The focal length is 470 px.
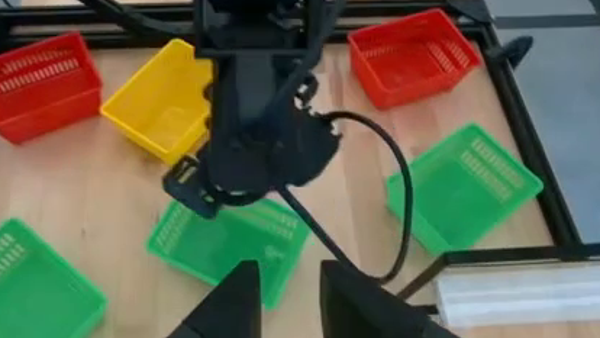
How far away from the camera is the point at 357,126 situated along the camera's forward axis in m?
0.668

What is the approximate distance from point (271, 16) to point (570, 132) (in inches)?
71.77

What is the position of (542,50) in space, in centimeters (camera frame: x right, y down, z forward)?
(98.2, -48.1, 207.4)

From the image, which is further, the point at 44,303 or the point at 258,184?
the point at 44,303

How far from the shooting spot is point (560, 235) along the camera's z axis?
60.5cm

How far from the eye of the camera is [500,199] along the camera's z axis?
62.5 centimetres

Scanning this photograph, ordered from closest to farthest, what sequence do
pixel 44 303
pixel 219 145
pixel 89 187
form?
pixel 219 145, pixel 44 303, pixel 89 187

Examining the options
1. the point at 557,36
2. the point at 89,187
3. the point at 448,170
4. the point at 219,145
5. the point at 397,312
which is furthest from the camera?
the point at 557,36

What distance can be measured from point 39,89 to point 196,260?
342 millimetres

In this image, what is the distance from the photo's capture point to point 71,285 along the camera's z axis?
1.604ft

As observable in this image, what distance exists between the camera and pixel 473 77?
741 millimetres

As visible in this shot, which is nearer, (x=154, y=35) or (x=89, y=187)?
(x=89, y=187)

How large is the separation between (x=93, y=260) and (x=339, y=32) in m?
0.492

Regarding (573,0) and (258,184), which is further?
(573,0)

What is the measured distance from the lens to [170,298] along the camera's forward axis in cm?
50.9

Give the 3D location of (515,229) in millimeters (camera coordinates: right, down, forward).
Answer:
(266, 78, 614)

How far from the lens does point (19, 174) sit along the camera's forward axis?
564mm

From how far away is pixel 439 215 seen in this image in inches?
23.93

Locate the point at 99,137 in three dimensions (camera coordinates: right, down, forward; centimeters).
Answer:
(-27.3, -4.4, 60.7)

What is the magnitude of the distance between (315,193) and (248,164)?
255 millimetres

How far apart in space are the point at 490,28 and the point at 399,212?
371mm

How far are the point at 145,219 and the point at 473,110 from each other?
0.483 metres

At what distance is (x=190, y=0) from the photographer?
2.489 feet
